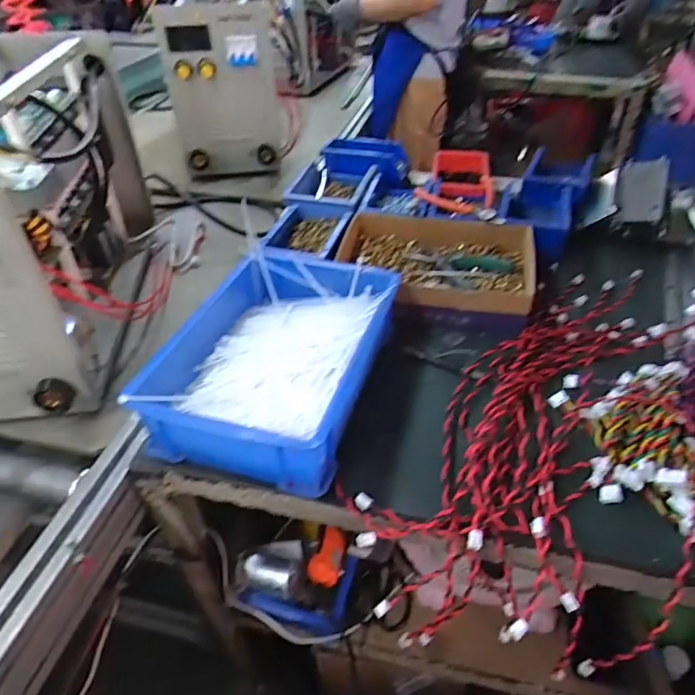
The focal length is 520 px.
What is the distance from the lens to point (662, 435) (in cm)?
51.9

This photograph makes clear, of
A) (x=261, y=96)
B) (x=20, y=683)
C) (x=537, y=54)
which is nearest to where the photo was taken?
(x=20, y=683)

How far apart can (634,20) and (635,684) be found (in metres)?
2.388

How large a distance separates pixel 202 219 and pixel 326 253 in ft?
1.054

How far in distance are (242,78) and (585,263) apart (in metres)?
0.730

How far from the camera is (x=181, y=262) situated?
0.852 metres

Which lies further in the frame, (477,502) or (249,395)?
(249,395)

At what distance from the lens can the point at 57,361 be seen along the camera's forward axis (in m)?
0.536

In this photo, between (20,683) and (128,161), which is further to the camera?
(128,161)

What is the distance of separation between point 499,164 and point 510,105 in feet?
1.038

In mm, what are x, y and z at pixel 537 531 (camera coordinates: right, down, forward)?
(170, 164, 462)

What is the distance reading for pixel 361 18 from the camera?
1.402 metres

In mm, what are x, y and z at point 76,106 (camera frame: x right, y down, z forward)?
(-374, -332, 711)

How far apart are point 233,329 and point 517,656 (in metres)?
0.601

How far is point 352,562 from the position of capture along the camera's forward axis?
2.488 feet

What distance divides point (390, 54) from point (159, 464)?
1.332 meters

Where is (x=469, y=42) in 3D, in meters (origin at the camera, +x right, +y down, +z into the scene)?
(0.467, -1.171, 1.986)

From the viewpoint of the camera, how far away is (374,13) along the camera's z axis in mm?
1383

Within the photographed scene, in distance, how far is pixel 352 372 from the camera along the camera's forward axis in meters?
0.539

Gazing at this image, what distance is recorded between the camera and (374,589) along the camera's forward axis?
0.834m

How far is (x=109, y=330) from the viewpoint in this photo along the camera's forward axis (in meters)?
0.671

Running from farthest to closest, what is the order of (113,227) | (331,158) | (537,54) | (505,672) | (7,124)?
(537,54), (331,158), (113,227), (505,672), (7,124)

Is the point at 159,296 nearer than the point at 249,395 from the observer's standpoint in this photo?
No
